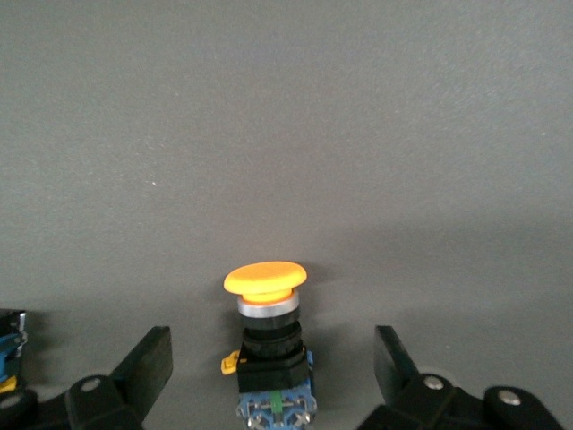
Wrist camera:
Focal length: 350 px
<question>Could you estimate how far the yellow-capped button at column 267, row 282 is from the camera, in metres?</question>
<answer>0.156 m</answer>
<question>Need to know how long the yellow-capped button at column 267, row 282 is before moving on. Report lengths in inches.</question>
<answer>1.5 in</answer>
